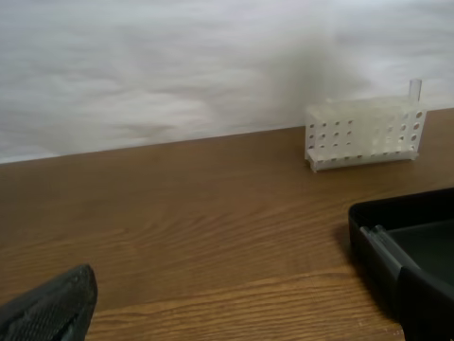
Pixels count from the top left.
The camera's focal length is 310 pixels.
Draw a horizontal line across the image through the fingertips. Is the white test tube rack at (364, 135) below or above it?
In the image, the white test tube rack at (364, 135) is above the fingertips.
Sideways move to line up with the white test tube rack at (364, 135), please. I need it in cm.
To line the gripper up with the white test tube rack at (364, 135), it needs to move 17.8 centimetres right.
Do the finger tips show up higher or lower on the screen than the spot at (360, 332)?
In the image, the finger tips appear higher than the spot at (360, 332).
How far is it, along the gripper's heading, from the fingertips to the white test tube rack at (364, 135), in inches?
The forward offset of the white test tube rack at (364, 135) from the gripper's fingertips along the gripper's axis is 15.3 inches.
